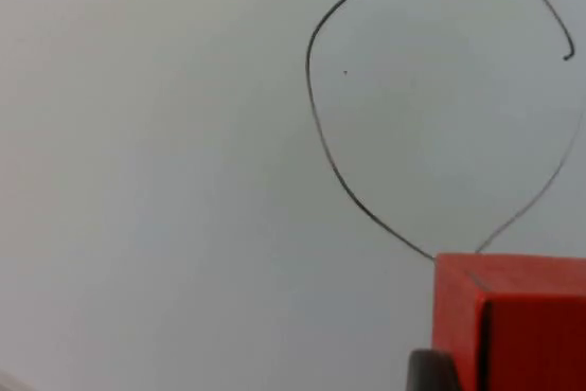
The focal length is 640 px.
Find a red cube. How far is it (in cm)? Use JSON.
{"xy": [562, 359], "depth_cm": 9.7}
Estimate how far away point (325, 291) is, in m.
0.249
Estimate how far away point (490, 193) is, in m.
0.251
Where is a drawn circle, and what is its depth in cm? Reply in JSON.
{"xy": [440, 101], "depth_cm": 25.6}
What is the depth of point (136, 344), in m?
0.250
